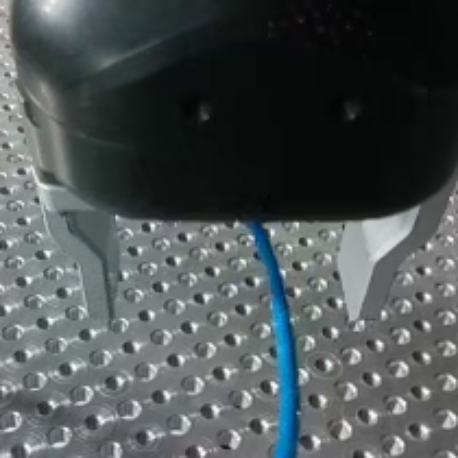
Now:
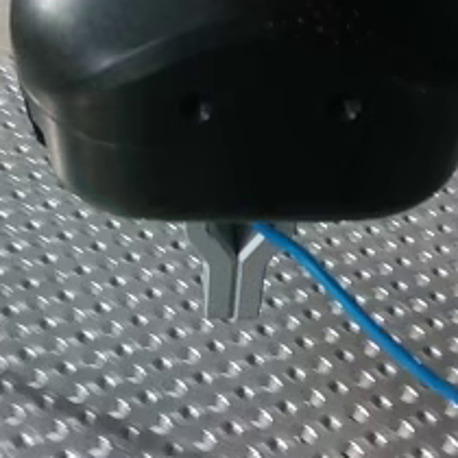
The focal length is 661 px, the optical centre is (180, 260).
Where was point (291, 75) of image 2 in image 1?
on the gripper
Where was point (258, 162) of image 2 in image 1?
on the gripper
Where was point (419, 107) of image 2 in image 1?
on the gripper
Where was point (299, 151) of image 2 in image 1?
on the gripper
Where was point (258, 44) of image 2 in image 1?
on the gripper
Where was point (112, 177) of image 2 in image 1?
on the gripper
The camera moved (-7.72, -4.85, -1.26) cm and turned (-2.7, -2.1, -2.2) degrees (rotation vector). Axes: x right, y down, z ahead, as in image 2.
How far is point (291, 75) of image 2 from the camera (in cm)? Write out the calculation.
Match in image 1: it moves with the camera, so can't triangulate
Depth: about 7.7 cm
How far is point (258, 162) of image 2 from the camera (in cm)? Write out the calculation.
Match in image 1: it moves with the camera, so can't triangulate
Depth: about 8.7 cm
